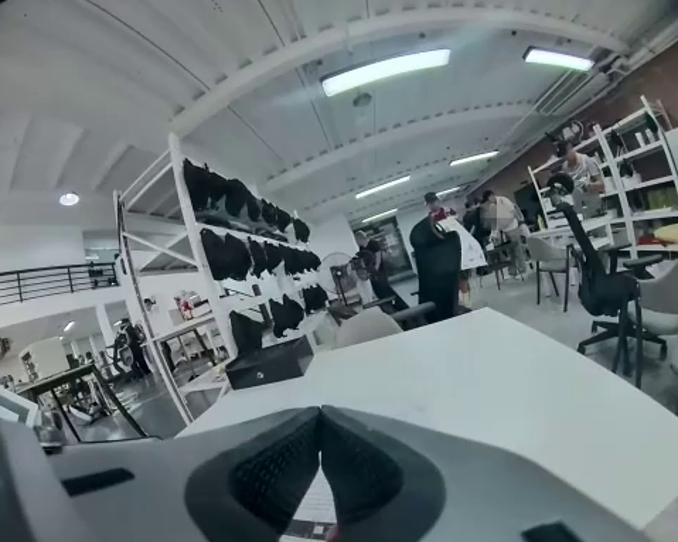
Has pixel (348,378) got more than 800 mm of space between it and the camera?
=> No
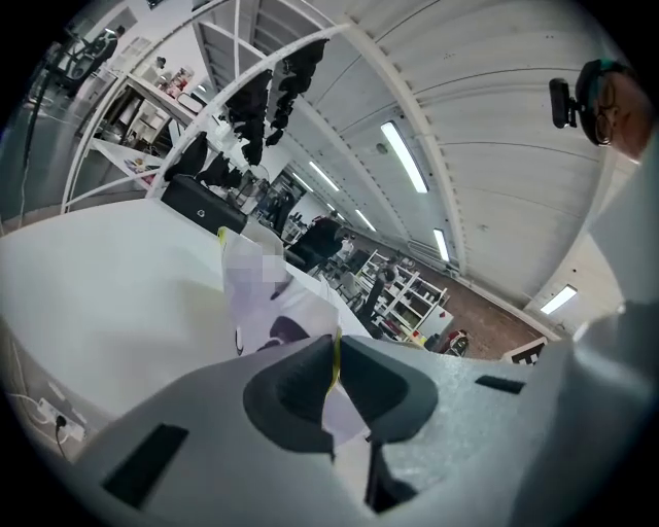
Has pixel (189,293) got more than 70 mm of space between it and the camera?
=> Yes
